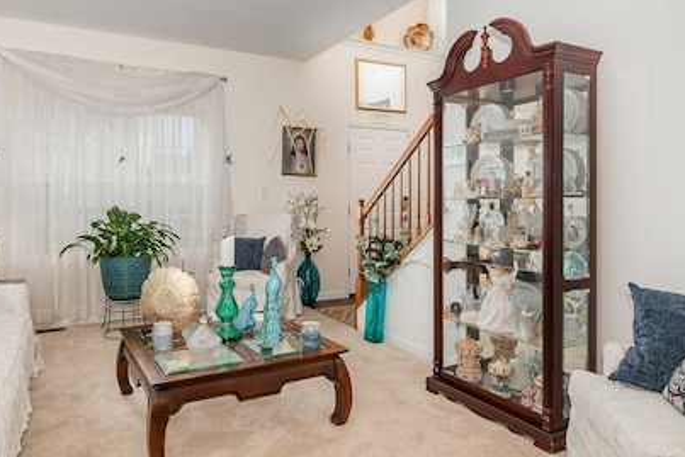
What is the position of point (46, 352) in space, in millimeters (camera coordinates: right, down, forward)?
(-2213, 922, 3475)

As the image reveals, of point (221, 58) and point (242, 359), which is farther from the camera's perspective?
point (221, 58)

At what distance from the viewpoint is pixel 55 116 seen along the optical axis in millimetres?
4018

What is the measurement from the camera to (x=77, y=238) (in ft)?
13.7

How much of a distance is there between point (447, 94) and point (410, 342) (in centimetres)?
186

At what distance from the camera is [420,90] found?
6.10m

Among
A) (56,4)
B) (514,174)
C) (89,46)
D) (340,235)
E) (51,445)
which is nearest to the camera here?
(51,445)

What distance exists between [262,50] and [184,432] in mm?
3805

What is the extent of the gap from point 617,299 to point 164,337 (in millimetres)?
2215

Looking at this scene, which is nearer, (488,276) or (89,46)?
(488,276)

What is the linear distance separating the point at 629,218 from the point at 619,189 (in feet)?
0.48

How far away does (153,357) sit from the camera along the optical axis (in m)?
2.30

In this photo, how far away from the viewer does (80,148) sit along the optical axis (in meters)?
4.14

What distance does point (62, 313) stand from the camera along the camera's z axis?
4164 millimetres

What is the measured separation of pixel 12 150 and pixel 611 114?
4348mm

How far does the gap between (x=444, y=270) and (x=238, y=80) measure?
10.3 feet

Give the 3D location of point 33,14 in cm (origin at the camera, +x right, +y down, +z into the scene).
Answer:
(-261, -181, 373)

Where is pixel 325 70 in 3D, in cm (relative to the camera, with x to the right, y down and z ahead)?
(-21, -183, 549)

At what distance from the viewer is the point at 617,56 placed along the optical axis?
2462 millimetres

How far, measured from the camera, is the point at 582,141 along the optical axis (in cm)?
252

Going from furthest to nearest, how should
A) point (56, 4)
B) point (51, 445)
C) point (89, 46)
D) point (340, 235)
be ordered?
point (340, 235) → point (89, 46) → point (56, 4) → point (51, 445)

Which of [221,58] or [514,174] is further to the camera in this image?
[221,58]

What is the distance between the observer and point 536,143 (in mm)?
2504
